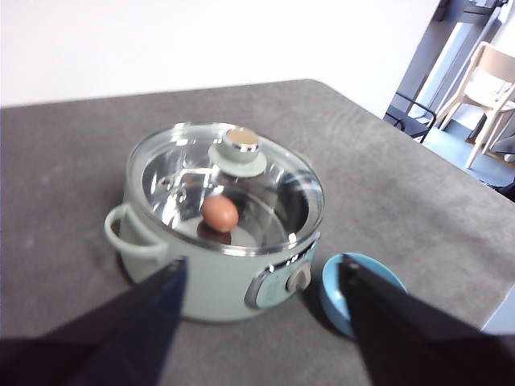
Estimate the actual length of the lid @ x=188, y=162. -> 9.2 inches.
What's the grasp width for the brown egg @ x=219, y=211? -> 1.9 inches.
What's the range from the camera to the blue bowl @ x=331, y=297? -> 19.2 inches.
